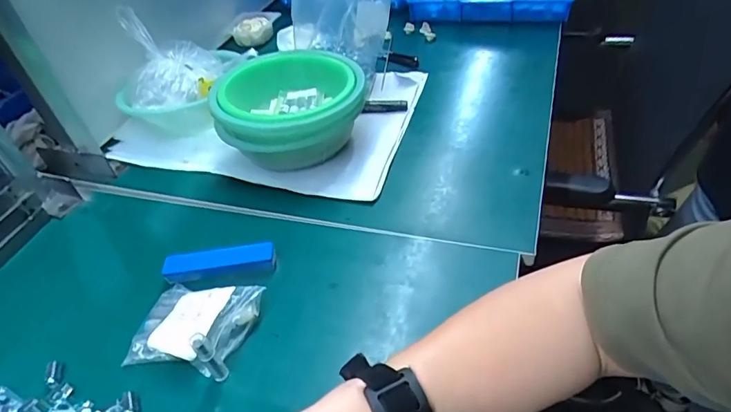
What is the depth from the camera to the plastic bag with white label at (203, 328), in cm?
42.5
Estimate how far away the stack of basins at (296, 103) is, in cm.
60.3
